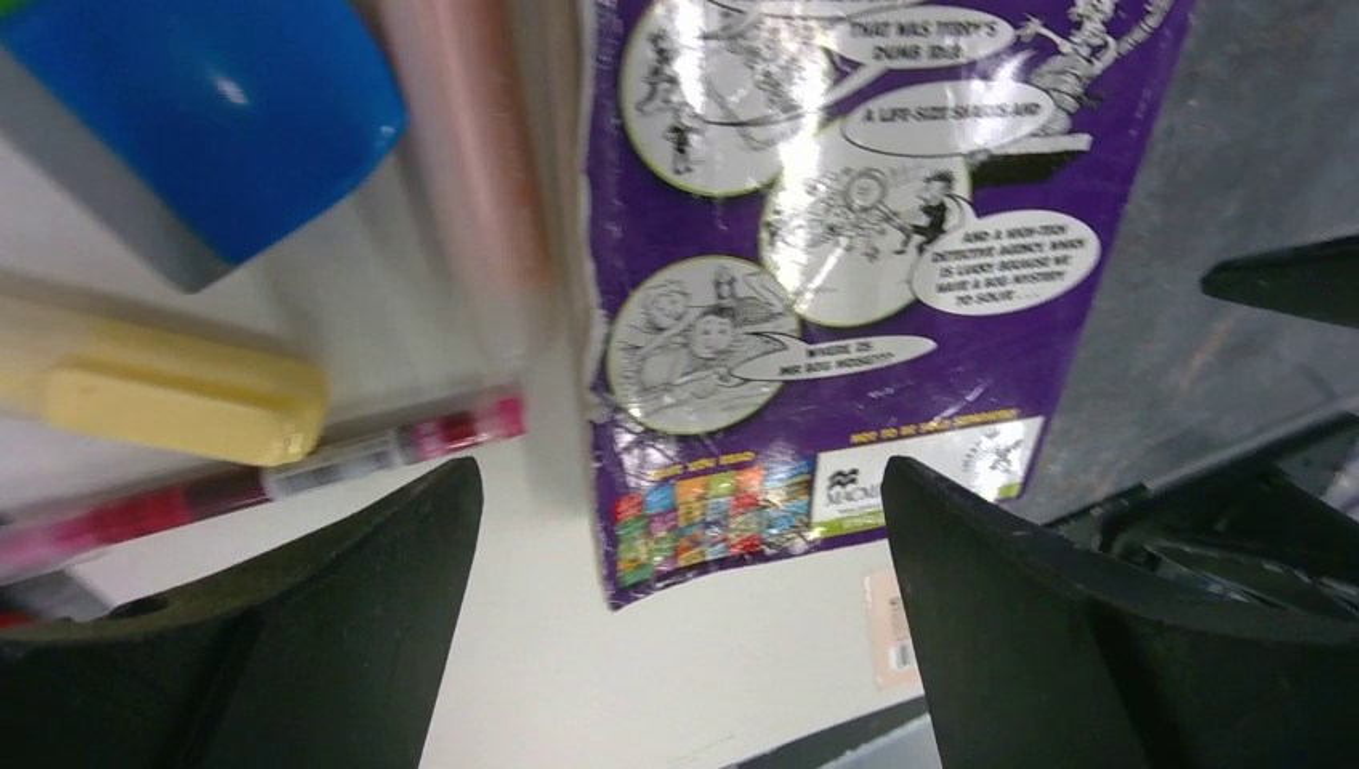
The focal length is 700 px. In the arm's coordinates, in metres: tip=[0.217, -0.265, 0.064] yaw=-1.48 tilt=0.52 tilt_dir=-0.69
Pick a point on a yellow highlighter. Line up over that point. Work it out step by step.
Yellow highlighter: at (161, 393)
Spot straight below the gripper: (664, 446)
Offset right in the image ~ -0.094 m
Offset up in the image ~ 0.026 m
Image right, in the arm's axes = (cos(yaw), sin(yaw)) = (cos(-1.48), sin(-1.48)) = (0.091, -0.996)
Image up, in the arm's axes = (-sin(yaw), cos(yaw)) = (0.996, 0.091)
Move = offset right * image right + offset up * image up = -0.094 * (0.091, -0.996) + 0.026 * (0.996, 0.091) = (0.017, 0.096) m
Target = tip + move = (0.217, -0.265) + (0.017, 0.096) = (0.234, -0.169) m
Length of the move = sqrt(0.017**2 + 0.096**2) = 0.097 m
Lined up to begin with (within 0.02 m)? 0.097 >= 0.02, so no
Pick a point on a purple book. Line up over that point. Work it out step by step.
Purple book: at (850, 241)
Spot straight below the gripper: (664, 446)
Offset right in the image ~ 0.040 m
Offset up in the image ~ 0.045 m
Image right, in the arm's axes = (cos(yaw), sin(yaw)) = (cos(-1.48), sin(-1.48)) = (0.091, -0.996)
Image up, in the arm's axes = (-sin(yaw), cos(yaw)) = (0.996, 0.091)
Move = offset right * image right + offset up * image up = 0.040 * (0.091, -0.996) + 0.045 * (0.996, 0.091) = (0.048, -0.036) m
Target = tip + move = (0.217, -0.265) + (0.048, -0.036) = (0.265, -0.301) m
Length of the move = sqrt(0.048**2 + (-0.036)**2) = 0.060 m
Lined up to begin with (within 0.02 m)? 0.060 >= 0.02, so no
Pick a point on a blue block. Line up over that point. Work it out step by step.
Blue block: at (225, 112)
Spot straight below the gripper: (664, 446)
Offset right in the image ~ -0.068 m
Offset up in the image ~ 0.074 m
Image right, in the arm's axes = (cos(yaw), sin(yaw)) = (cos(-1.48), sin(-1.48)) = (0.091, -0.996)
Image up, in the arm's axes = (-sin(yaw), cos(yaw)) = (0.996, 0.091)
Move = offset right * image right + offset up * image up = -0.068 * (0.091, -0.996) + 0.074 * (0.996, 0.091) = (0.068, 0.074) m
Target = tip + move = (0.217, -0.265) + (0.068, 0.074) = (0.285, -0.191) m
Length of the move = sqrt(0.068**2 + 0.074**2) = 0.100 m
Lined up to begin with (within 0.02 m)? 0.100 >= 0.02, so no
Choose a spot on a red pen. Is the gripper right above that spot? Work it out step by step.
Red pen: at (322, 465)
Spot straight below the gripper: (664, 446)
Offset right in the image ~ -0.074 m
Offset up in the image ~ -0.003 m
Image right, in the arm's axes = (cos(yaw), sin(yaw)) = (cos(-1.48), sin(-1.48)) = (0.091, -0.996)
Image up, in the arm's axes = (-sin(yaw), cos(yaw)) = (0.996, 0.091)
Move = offset right * image right + offset up * image up = -0.074 * (0.091, -0.996) + (-0.003) * (0.996, 0.091) = (-0.010, 0.073) m
Target = tip + move = (0.217, -0.265) + (-0.010, 0.073) = (0.207, -0.192) m
Length of the move = sqrt((-0.010)**2 + 0.073**2) = 0.074 m
Lined up (within 0.02 m)? 0.074 >= 0.02, so no
